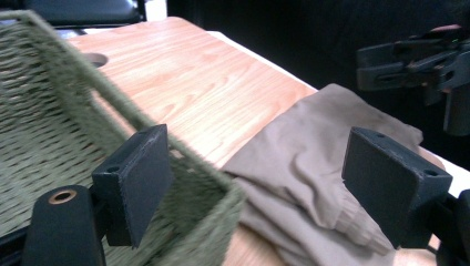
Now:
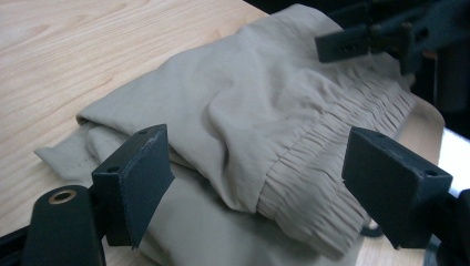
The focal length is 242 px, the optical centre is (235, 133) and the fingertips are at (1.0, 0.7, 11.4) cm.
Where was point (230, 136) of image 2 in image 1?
[316, 183]
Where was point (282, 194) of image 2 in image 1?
[352, 218]
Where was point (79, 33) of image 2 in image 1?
[193, 109]
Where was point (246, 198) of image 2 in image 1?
[331, 220]
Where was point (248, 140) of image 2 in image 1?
[327, 186]
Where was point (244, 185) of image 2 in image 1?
[329, 212]
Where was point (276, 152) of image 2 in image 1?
[343, 193]
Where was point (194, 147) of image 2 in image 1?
[300, 191]
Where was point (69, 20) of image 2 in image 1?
[184, 99]
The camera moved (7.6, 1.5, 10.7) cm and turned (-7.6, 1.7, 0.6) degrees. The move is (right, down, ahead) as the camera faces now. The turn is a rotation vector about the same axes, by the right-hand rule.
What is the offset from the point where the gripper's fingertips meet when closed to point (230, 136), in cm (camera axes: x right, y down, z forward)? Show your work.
Match in image 1: (316, 183)
Lens distortion: small
With the camera's turn undone = (316, 183) rotated by (7.6, -1.7, -0.6) degrees = (307, 149)
Disparity in x = 307 - 230 = 77 px
Pixels from centre = 307 - 235 = 72 px
Depth = (focal length * move right - pixels from centre * move ahead) / disparity = (242 * 7.6 - 72 * 10.7) / 77 = (1839.2 - 770.4) / 77 = 1068.8 / 77 = 13.9 cm
Right of the camera = (x - centre x) * depth / focal length = (230 - 235) * 13.9 / 242 = -0.3 cm
Down from the camera = (y - centre y) * depth / focal length = (136 - 133) * 13.9 / 242 = 0.2 cm
From the fingertips = (right, down, depth) - fingertips = (-0.3, 0.2, 13.9) - (1.0, 0.7, 11.4) = (-1.3, -0.5, 2.5) cm
Would closing now pinch that exact spot? no
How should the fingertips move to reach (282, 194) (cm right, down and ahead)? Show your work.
Match in image 1: (352, 218)
Lens distortion: small
With the camera's turn undone = (352, 218) rotated by (7.6, -1.7, -0.6) degrees = (340, 181)
Disparity in x = 340 - 282 = 58 px
Pixels from centre = 340 - 235 = 105 px
Depth = (focal length * move right - pixels from centre * move ahead) / disparity = (242 * 7.6 - 105 * 10.7) / 58 = (1839.2 - 1123.5) / 58 = 715.7 / 58 = 12.3 cm
Right of the camera = (x - centre x) * depth / focal length = (282 - 235) * 12.3 / 242 = 2.4 cm
Down from the camera = (y - centre y) * depth / focal length = (194 - 133) * 12.3 / 242 = 3.1 cm
From the fingertips = (right, down, depth) - fingertips = (2.4, 3.1, 12.3) - (1.0, 0.7, 11.4) = (1.4, 2.4, 0.9) cm
Would closing now pinch that exact spot? no
